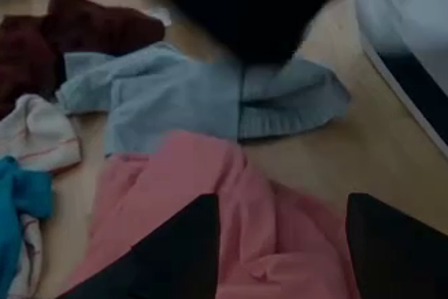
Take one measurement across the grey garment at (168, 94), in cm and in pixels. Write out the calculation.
Physical span ≈ 22.8 cm
Opposite edges: (62, 107), (335, 76)
Span in pixels = sqrt((335 - 62)^2 + (107 - 76)^2) = 275 px
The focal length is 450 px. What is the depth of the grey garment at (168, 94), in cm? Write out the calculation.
Depth = focal length * physical span / span in pixels = 450 * 22.8 / 275 = 37.3 cm
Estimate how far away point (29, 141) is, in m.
0.368
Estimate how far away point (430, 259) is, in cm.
7.1
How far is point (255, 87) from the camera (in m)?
0.337
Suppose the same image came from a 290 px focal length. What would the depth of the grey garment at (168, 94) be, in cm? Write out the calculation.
Depth = focal length * physical span / span in pixels = 290 * 22.8 / 275 = 24.0 cm
